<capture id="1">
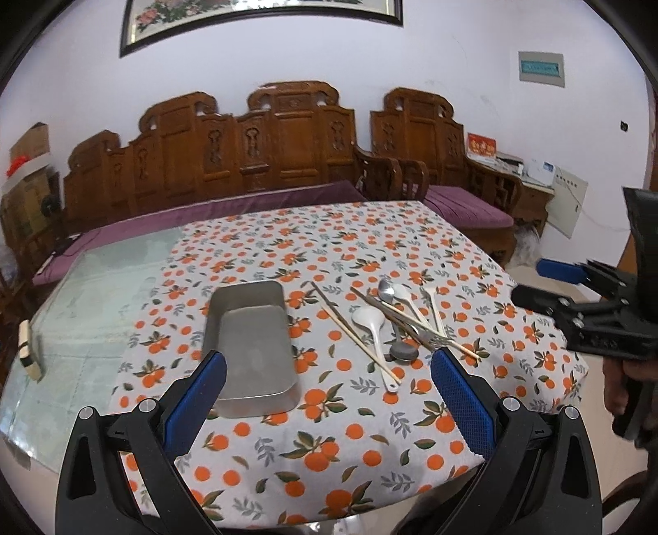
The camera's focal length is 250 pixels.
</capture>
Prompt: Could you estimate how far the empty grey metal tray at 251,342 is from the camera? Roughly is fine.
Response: I'd say 37 cm.

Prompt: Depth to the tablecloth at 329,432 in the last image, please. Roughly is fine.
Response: 26 cm from the camera.

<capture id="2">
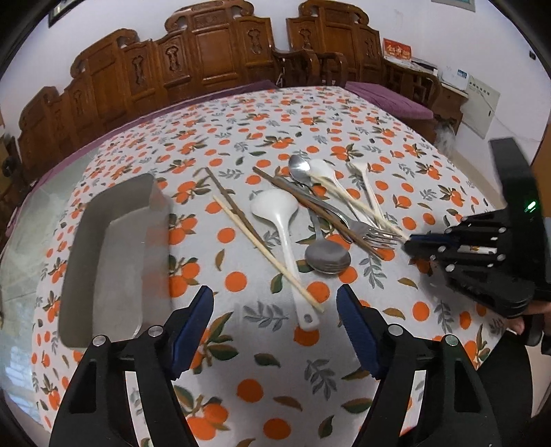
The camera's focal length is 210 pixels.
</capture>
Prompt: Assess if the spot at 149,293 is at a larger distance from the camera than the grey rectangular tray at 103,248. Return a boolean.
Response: false

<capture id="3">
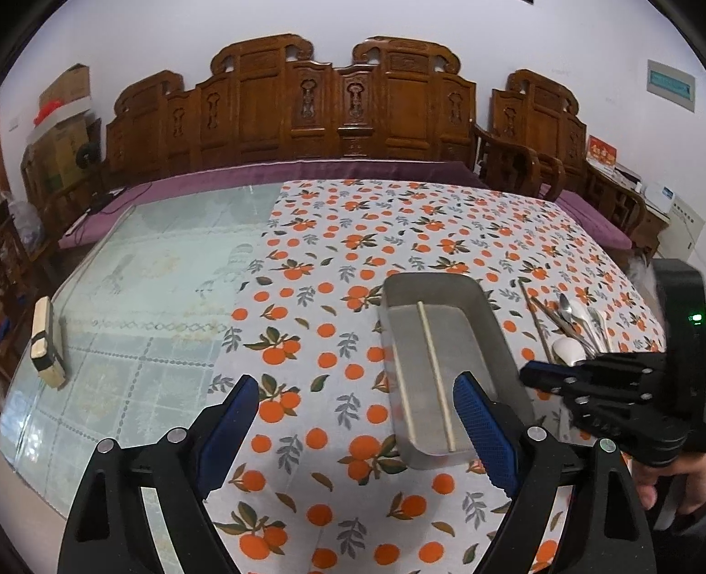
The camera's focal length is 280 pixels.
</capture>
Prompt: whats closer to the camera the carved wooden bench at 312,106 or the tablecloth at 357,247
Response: The tablecloth is nearer.

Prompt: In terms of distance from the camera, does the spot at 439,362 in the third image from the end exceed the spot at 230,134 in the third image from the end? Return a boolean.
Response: false

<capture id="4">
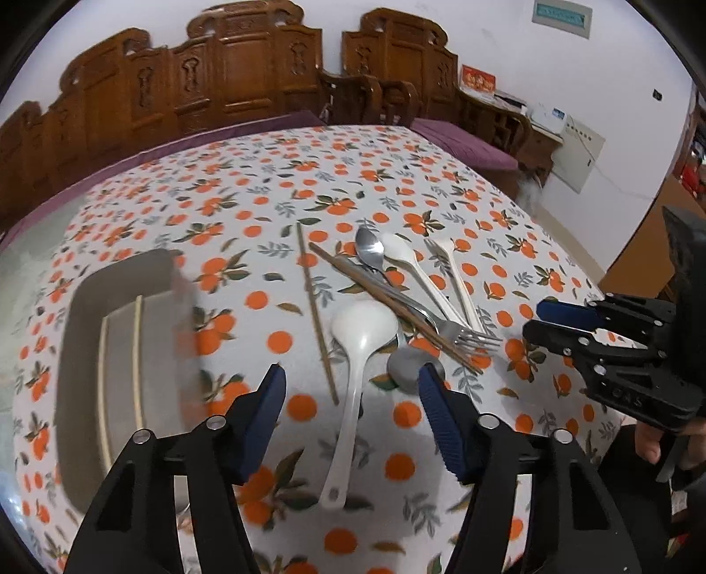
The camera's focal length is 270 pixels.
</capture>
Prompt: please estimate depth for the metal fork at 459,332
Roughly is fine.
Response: The metal fork at 459,332 sits about 23 cm away.

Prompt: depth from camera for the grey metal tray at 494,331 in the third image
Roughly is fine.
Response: 28 cm or so.

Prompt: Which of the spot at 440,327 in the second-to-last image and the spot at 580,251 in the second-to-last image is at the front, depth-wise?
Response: Closer: the spot at 440,327 in the second-to-last image

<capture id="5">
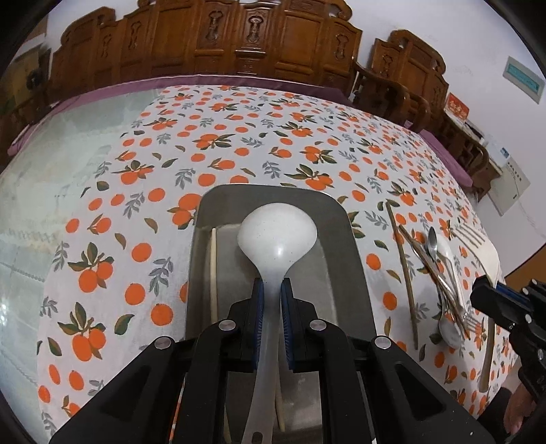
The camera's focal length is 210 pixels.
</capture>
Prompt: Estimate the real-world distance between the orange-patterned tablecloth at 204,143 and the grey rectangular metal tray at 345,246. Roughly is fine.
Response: roughly 24 cm

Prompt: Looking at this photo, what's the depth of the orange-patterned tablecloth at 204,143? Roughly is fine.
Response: Roughly 28 cm from the viewpoint.

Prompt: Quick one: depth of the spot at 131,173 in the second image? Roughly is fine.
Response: Looks like 33 cm.

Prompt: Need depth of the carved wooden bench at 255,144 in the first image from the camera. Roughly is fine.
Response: Depth: 124 cm.

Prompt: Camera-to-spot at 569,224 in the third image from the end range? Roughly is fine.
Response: About 62 cm.

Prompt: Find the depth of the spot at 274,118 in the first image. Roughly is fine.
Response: The camera is 120 cm from the spot at 274,118 in the first image.

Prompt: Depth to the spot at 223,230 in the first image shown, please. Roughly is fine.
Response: 70 cm, roughly.

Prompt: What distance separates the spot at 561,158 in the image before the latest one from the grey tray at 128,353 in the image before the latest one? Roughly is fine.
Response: My estimate is 203 cm.

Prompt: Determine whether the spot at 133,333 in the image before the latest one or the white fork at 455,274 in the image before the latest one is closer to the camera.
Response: The nearer one is the spot at 133,333 in the image before the latest one.

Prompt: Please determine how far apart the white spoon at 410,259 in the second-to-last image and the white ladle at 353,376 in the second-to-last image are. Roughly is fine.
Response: Approximately 13 cm.

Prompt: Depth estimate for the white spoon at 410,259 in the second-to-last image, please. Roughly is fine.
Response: Its depth is about 27 cm.

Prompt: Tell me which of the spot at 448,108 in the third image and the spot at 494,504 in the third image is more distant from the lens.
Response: Looks like the spot at 448,108 in the third image.

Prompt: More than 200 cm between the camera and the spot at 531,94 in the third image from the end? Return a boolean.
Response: false

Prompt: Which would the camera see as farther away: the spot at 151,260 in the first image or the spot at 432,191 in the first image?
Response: My answer is the spot at 432,191 in the first image.

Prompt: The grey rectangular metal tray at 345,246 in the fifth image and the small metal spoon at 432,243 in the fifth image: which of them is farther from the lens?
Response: The small metal spoon is more distant.

